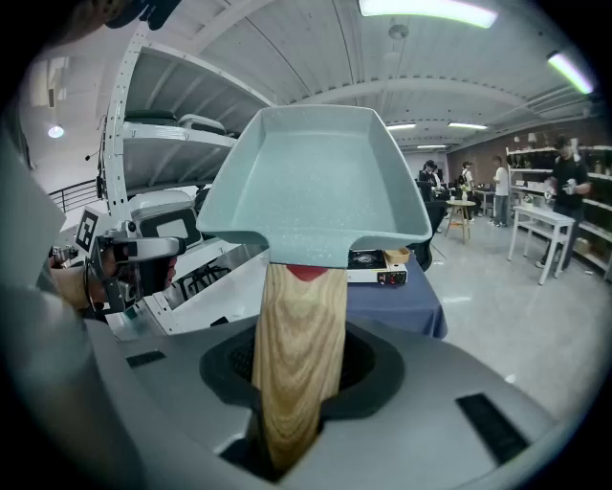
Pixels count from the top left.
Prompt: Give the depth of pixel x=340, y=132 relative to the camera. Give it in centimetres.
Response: 15.8

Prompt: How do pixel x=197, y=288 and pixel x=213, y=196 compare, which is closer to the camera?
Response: pixel x=213, y=196

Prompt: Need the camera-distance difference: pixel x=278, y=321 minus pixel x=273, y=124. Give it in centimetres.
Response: -9.3

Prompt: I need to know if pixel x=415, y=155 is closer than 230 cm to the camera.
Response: No

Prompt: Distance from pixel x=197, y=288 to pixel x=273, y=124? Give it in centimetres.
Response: 210.7

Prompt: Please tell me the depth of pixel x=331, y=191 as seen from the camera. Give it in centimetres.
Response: 13.2

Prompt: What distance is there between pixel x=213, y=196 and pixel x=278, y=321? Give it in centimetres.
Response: 10.9

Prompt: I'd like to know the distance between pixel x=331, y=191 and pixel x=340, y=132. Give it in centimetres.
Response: 10.0

